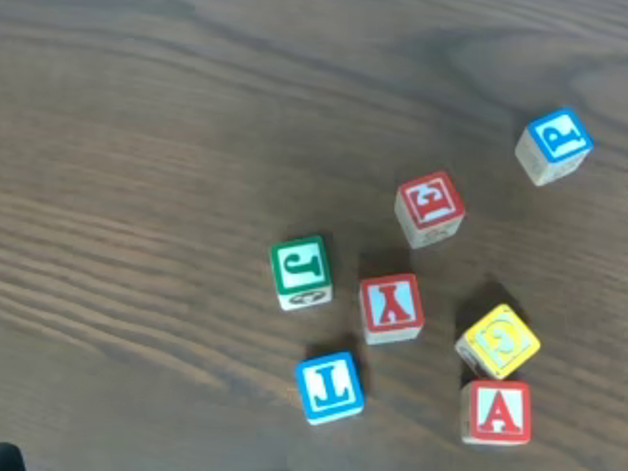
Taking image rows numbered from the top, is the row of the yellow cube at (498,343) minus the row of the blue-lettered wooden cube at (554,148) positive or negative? positive
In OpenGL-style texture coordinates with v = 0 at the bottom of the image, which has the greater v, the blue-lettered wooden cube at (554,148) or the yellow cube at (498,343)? the blue-lettered wooden cube
